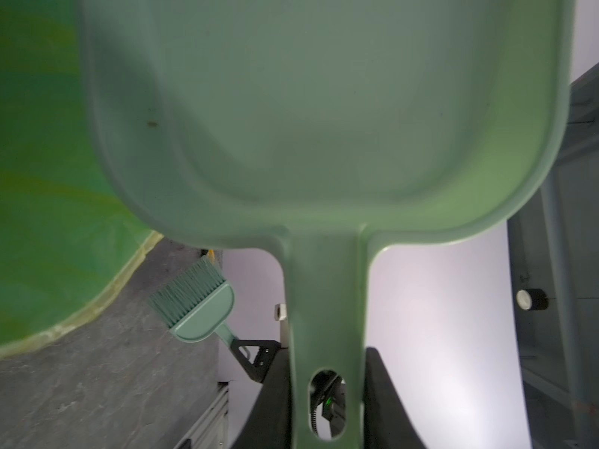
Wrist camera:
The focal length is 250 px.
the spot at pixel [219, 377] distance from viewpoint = 85 cm
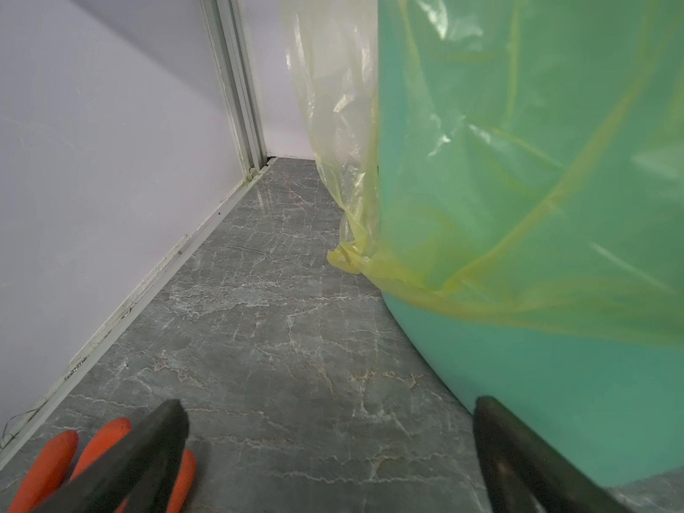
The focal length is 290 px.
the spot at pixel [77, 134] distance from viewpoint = 23 cm
